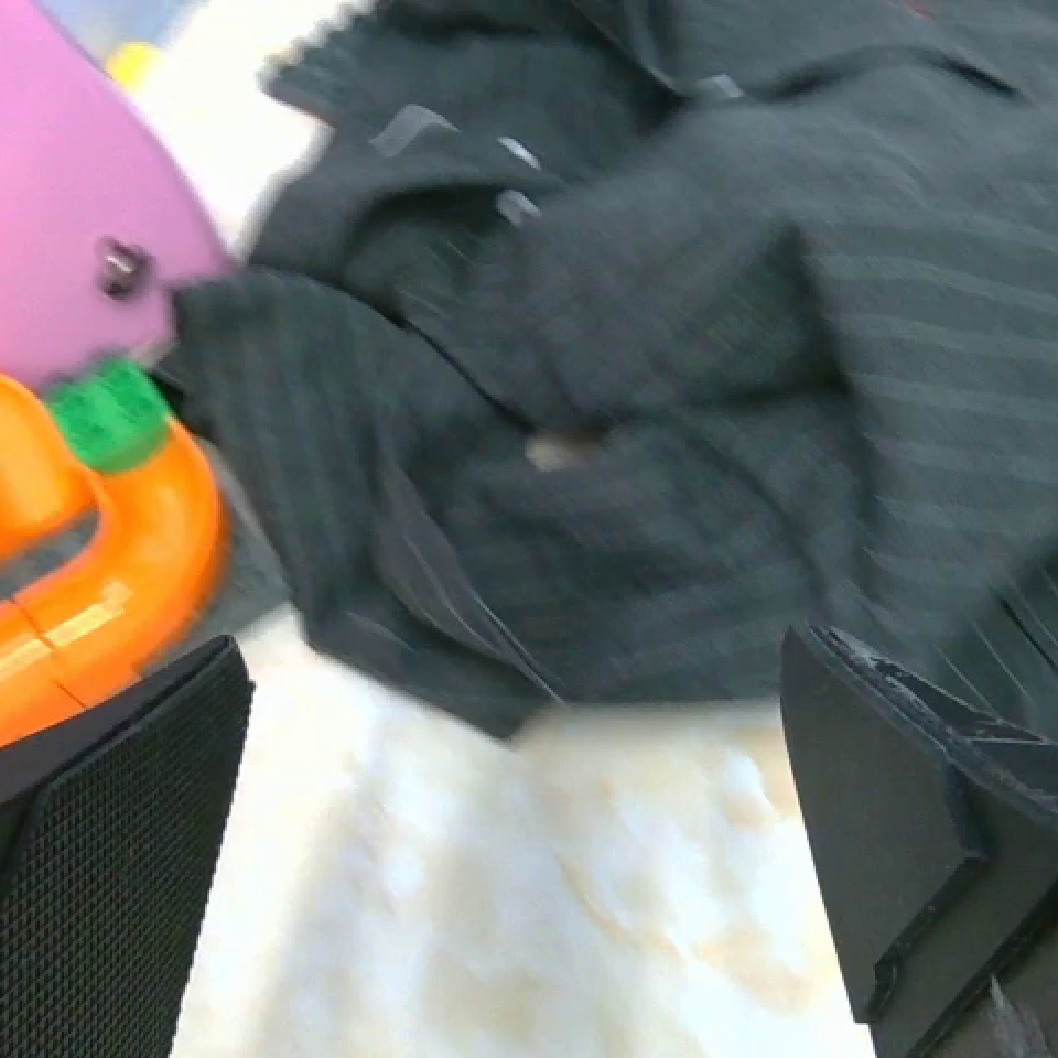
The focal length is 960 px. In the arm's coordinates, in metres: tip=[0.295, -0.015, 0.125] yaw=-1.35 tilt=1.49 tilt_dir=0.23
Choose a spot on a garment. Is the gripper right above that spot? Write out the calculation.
Garment: at (940, 292)
Going straight down, the gripper lands at: (552, 863)
Error right in the picture ≈ 0.084 m
Error up in the picture ≈ 0.079 m
Picture right, in the arm's axes = (cos(yaw), sin(yaw)) = (cos(-1.35), sin(-1.35)) = (0.219, -0.976)
Picture up, in the arm's axes = (-sin(yaw), cos(yaw)) = (0.976, 0.219)
Move = error right × picture right + error up × picture up = 0.084 × (0.219, -0.976) + 0.079 × (0.976, 0.219) = (0.096, -0.065) m
Target = tip + move = (0.295, -0.015) + (0.096, -0.065) = (0.391, -0.080) m
Distance to move = √(0.096² + (-0.065)²) = 0.116 m
Lined up (within 0.02 m)? 0.116 ≥ 0.02, so no
